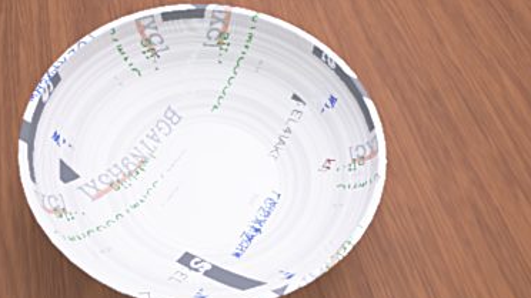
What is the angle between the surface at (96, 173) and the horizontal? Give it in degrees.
38
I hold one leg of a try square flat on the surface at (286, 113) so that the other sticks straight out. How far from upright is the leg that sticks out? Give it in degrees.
37
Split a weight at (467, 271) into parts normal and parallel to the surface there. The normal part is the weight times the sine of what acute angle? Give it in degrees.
90
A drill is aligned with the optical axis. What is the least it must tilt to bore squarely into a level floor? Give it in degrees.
33
